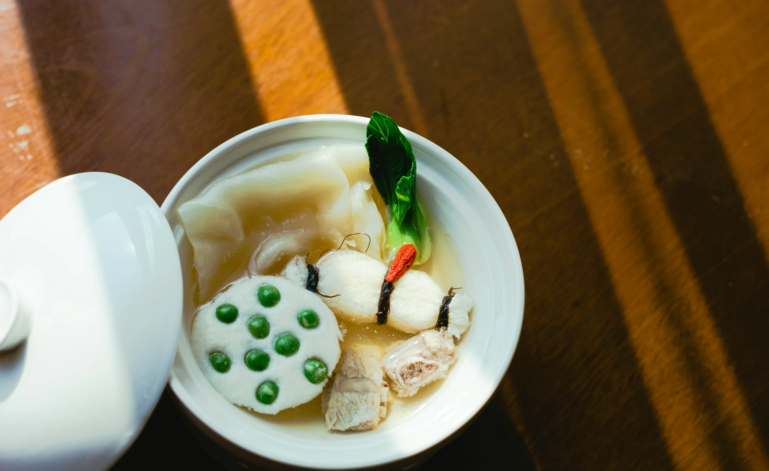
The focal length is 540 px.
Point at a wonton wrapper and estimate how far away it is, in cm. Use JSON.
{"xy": [281, 214], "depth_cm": 21.9}
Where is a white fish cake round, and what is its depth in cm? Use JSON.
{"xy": [266, 344], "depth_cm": 18.6}
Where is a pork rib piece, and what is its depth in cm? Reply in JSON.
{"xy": [356, 393], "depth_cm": 18.9}
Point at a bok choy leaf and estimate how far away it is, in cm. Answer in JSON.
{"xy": [397, 185], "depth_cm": 20.9}
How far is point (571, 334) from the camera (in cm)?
22.9
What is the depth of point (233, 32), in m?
0.24
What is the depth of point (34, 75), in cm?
23.1
